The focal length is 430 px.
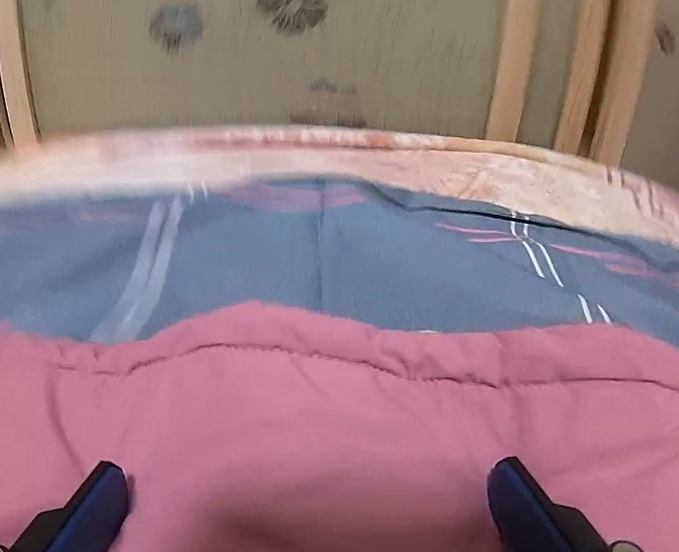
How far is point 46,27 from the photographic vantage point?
0.47 metres

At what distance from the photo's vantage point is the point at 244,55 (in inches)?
21.80

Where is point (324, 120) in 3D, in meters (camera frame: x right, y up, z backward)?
(-0.020, 0.234, -0.620)

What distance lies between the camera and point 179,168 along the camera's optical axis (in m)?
0.41

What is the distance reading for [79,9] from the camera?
46.6 centimetres

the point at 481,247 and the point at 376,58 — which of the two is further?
the point at 376,58

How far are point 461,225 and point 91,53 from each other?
1.899 feet

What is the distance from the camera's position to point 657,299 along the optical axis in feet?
0.91

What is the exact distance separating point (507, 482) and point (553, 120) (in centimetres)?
70.5

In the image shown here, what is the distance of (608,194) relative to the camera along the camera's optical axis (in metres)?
0.45

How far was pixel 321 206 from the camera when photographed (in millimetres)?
333

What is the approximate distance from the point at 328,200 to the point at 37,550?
31.2 cm

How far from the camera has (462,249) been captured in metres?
0.29

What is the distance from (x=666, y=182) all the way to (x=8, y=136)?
1240mm

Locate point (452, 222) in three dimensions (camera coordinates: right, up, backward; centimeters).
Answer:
(8.9, 4.3, -33.4)

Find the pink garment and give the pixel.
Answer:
(318, 417)

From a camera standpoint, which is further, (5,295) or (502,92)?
(502,92)

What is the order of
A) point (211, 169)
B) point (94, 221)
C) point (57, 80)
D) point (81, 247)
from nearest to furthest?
point (81, 247)
point (94, 221)
point (211, 169)
point (57, 80)
